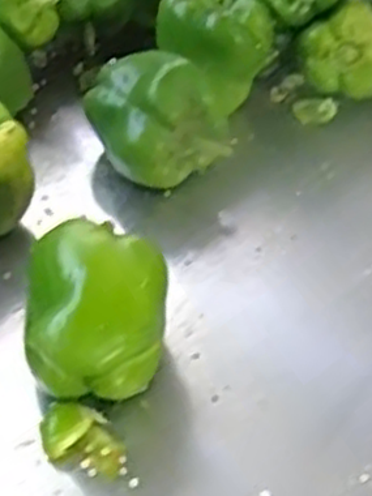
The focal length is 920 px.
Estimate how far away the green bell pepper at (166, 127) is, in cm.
73.5
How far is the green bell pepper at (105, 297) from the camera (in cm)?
57.9
